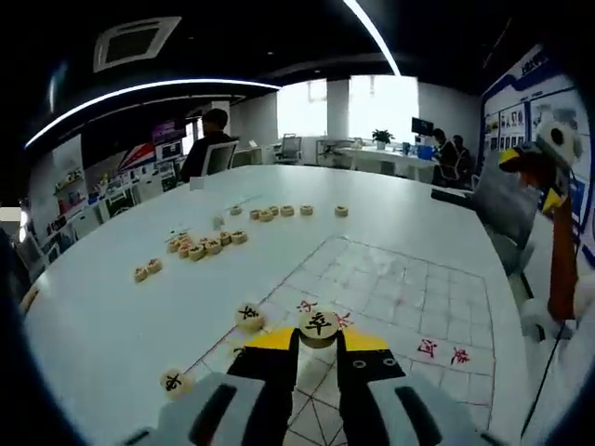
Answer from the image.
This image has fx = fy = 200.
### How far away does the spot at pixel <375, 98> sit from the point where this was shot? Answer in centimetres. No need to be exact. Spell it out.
three hundred fifty-three centimetres

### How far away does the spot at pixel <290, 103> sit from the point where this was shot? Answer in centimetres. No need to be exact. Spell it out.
four hundred fifty centimetres

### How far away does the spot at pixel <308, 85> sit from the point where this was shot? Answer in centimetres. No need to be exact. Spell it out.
four hundred six centimetres

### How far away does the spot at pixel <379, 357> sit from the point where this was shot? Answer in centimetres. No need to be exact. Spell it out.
seven centimetres

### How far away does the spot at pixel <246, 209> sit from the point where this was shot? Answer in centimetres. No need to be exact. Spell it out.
forty-three centimetres

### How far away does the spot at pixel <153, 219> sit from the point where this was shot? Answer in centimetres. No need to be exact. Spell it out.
forty-two centimetres

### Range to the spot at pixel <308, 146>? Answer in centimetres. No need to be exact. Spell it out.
four hundred sixty centimetres

